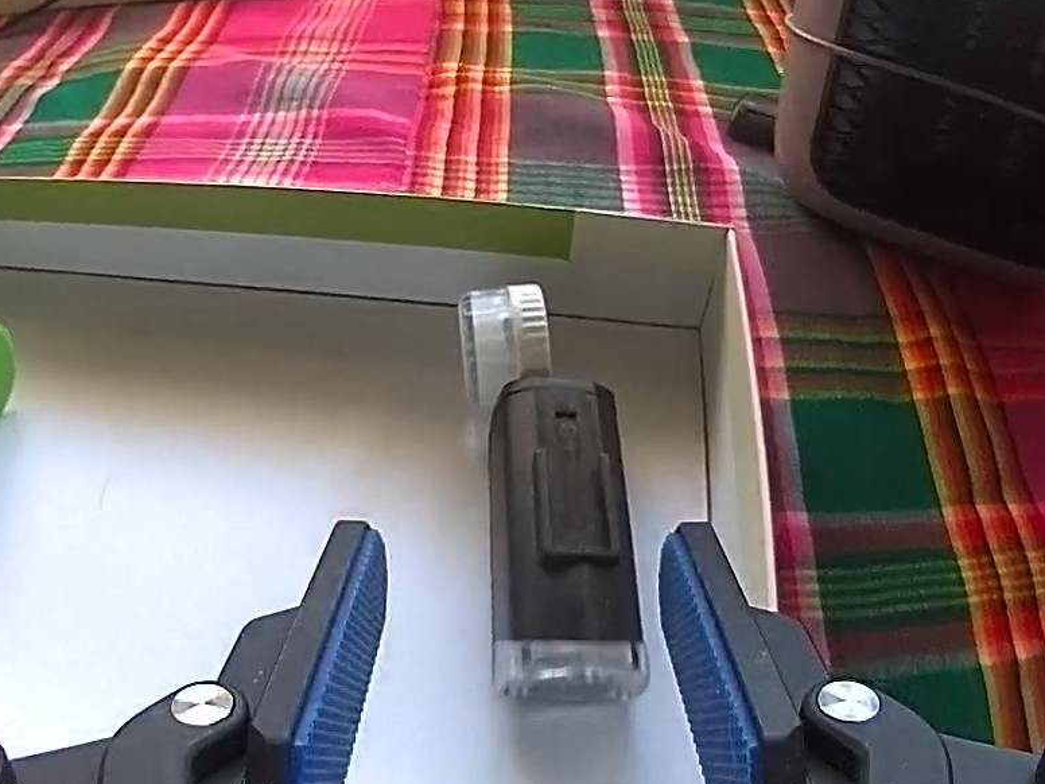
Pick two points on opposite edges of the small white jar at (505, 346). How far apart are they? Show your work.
True size ≈ 2.0 cm
Edge pixels: (462, 350), (549, 342)
Apparent size = √((549 − 462)² + (350 − 342)²) = 87 px
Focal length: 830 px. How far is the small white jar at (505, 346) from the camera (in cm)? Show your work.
Distance from the camera = focal length × true size / apparent size = 830 × 2.0 / 87 = 19.1 cm
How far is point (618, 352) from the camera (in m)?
0.20
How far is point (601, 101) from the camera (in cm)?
28.9
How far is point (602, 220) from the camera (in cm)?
19.0
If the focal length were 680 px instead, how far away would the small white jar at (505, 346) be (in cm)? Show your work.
Distance from the camera = focal length × true size / apparent size = 680 × 2.0 / 87 = 15.6 cm
